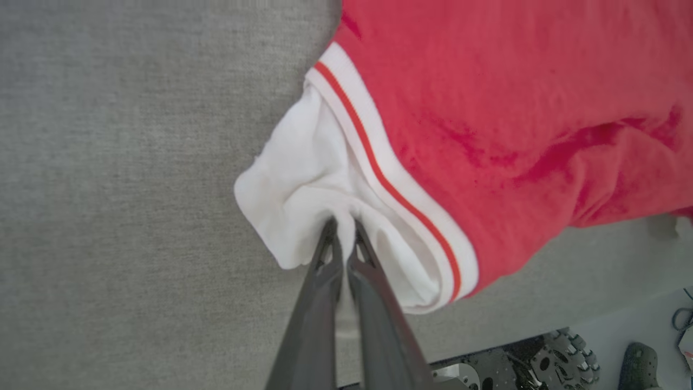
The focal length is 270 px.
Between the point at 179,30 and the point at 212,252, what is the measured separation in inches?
4.13

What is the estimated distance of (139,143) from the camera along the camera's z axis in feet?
0.389

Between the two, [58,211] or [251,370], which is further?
[251,370]

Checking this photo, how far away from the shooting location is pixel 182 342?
0.437 ft

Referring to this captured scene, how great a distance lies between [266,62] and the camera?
0.411ft

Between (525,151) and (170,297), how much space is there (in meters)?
0.210

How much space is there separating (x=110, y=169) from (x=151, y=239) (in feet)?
0.120

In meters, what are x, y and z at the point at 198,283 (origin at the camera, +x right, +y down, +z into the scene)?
(-0.072, 0.046, 0.130)

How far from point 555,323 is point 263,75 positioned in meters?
0.244

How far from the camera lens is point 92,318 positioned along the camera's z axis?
0.123m

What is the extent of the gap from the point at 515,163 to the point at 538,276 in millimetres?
76

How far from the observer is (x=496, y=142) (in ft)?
0.519

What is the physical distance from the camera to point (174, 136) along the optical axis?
12.1 cm

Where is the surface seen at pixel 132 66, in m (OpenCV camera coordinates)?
(-0.096, -0.055, 0.116)

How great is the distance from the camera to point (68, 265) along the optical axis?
0.118 metres

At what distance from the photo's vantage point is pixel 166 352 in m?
0.132

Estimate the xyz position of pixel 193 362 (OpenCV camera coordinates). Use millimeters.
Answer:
(-79, 90, 136)

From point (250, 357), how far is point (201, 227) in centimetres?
7.6

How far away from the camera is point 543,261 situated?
17.0 centimetres
